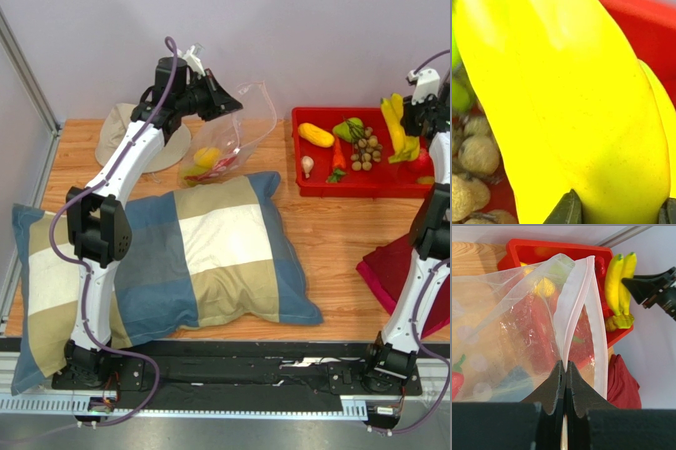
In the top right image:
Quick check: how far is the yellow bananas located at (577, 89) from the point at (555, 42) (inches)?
0.5 inches

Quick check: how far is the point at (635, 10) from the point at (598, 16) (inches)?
5.4 inches

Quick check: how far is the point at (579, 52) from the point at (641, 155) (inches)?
1.3 inches

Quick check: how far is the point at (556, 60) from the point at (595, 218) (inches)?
1.8 inches

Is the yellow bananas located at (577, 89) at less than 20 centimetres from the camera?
Yes

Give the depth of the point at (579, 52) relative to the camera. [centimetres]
10.7 centimetres

